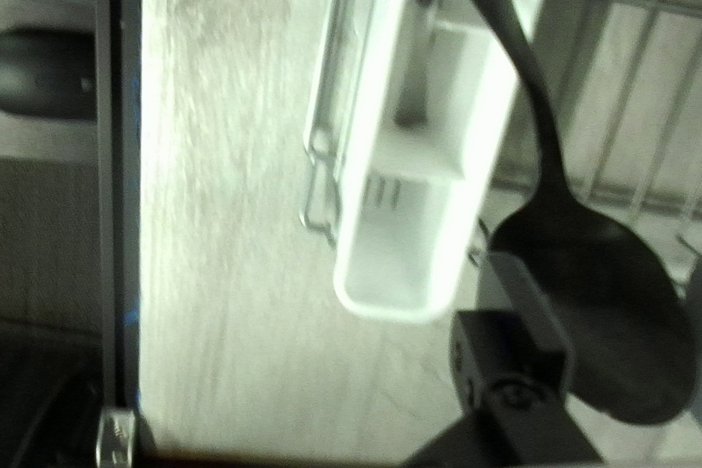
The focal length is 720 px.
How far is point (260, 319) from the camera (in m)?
0.380
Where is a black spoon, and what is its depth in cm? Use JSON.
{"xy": [612, 310], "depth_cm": 15.1}
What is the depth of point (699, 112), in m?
0.337
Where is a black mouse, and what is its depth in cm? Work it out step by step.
Pixel: (41, 72)
Edges: (33, 116), (35, 28)
Size in the image = √((35 - 33)² + (116 - 28)²) = 88 px
Real size ≈ 6.2 cm
Depth = focal length · real size / size in the image = 720 · 6.2 / 88 = 50.7 cm
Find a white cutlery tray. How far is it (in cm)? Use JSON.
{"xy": [402, 270], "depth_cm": 28.0}
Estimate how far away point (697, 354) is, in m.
0.153
